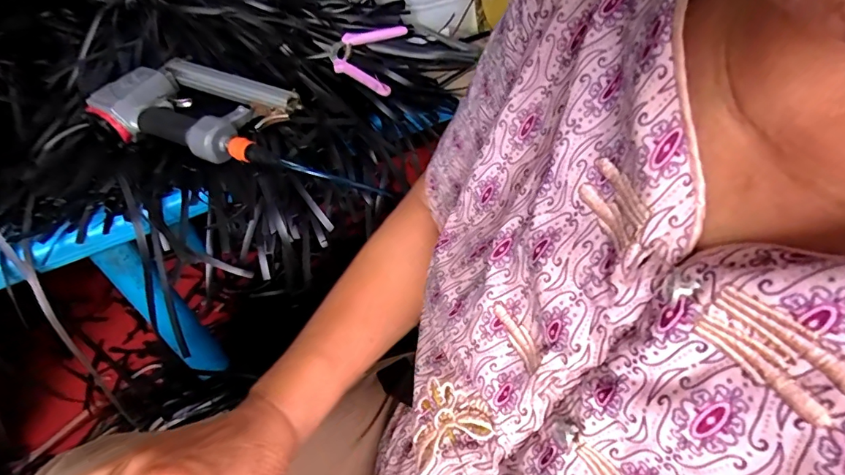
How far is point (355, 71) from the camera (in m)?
0.669
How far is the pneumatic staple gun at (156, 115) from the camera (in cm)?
61.3
